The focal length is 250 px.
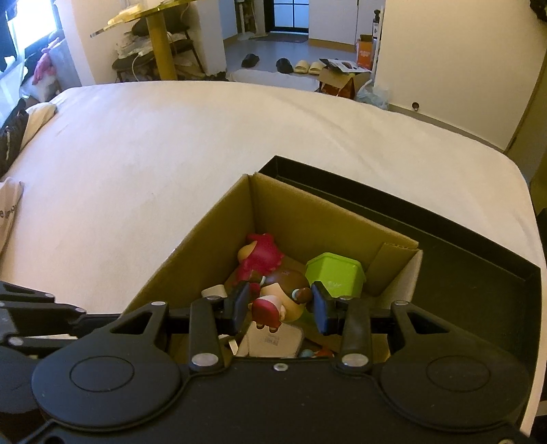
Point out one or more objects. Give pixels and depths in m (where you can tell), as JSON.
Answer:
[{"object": "white boxy adapter", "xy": [269, 343], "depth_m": 0.173}, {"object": "red-and-blue figurine", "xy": [316, 353]}, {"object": "green cube", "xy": [333, 273], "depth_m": 0.199}, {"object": "small open carton", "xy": [337, 73], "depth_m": 1.202}, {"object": "cardboard box", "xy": [218, 225], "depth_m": 0.193}, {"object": "shallow black tray", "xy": [479, 266], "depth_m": 0.248}]

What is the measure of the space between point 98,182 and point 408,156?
0.529m

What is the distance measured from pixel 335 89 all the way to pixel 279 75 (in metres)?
0.496

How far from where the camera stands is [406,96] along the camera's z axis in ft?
3.836

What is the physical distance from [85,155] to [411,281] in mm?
608

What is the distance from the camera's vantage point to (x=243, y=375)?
0.168ft

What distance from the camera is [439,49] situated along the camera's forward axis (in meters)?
0.869

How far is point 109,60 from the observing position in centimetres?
108.1

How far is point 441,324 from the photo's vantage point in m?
0.067

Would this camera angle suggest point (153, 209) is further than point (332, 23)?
No

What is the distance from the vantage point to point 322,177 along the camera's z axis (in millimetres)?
314

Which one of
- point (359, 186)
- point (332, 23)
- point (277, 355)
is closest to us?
point (277, 355)

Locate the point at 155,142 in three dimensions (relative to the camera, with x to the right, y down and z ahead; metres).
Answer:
(-0.233, -0.153, 0.415)

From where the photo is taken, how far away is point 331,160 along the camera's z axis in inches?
14.38

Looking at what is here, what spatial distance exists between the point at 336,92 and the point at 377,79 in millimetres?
247

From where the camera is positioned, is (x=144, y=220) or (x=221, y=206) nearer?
(x=221, y=206)

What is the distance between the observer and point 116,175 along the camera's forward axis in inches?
14.48

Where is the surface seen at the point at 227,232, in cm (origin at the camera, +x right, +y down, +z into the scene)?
(-4.4, 0.6, 20.8)
